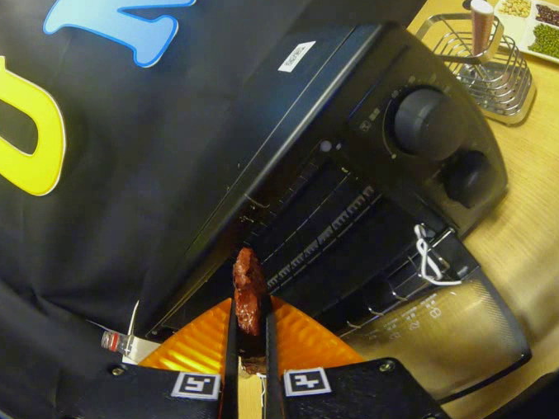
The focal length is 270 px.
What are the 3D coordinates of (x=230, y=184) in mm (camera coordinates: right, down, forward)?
(-27, -16, 145)

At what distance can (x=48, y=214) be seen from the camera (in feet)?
1.576

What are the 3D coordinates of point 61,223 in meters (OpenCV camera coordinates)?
(-0.548, 0.056, 0.506)

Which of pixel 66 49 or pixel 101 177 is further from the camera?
pixel 101 177

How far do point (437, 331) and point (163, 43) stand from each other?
1.825 ft

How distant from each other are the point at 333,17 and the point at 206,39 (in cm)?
21.5

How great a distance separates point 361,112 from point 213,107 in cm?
38.2

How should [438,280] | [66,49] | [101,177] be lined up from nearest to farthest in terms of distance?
[438,280] → [66,49] → [101,177]

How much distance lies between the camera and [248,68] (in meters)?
0.383

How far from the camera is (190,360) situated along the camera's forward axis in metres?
0.077

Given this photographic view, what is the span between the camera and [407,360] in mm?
171

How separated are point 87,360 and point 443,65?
1.356m

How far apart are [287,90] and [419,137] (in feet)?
0.261

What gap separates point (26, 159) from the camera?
1.205 feet

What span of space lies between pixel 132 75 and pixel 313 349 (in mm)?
485

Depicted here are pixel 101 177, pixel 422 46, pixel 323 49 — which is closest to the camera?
pixel 422 46

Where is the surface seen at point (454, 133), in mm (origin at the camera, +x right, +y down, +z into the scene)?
(90, -41, 108)

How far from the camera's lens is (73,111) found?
1.147 ft

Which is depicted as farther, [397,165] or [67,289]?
[67,289]

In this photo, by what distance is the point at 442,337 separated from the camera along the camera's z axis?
0.515ft

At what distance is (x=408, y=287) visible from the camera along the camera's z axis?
196 millimetres

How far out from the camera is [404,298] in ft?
0.649

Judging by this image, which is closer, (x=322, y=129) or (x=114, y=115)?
(x=322, y=129)
